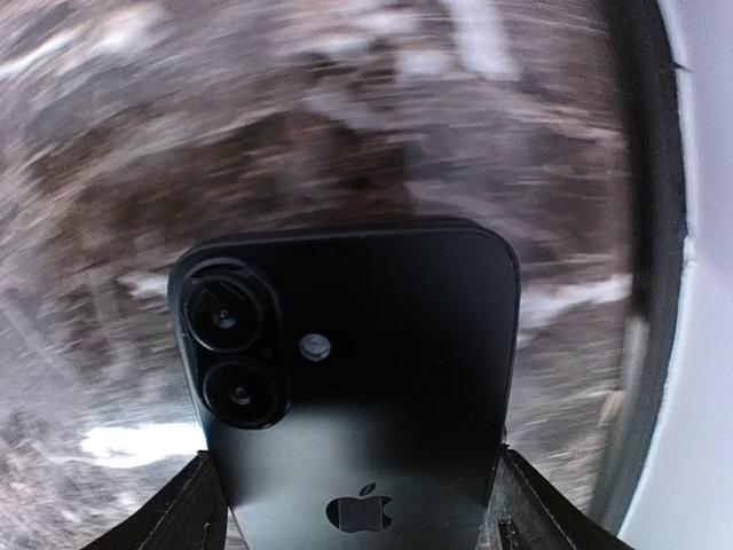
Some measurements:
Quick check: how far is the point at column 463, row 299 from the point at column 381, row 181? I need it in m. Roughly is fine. 0.03 m
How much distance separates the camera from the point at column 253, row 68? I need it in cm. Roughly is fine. 7 cm
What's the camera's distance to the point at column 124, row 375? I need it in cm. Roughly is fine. 9 cm
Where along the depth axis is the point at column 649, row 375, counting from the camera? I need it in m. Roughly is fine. 0.09 m
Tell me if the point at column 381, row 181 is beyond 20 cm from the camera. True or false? false
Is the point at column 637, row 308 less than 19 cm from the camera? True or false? true
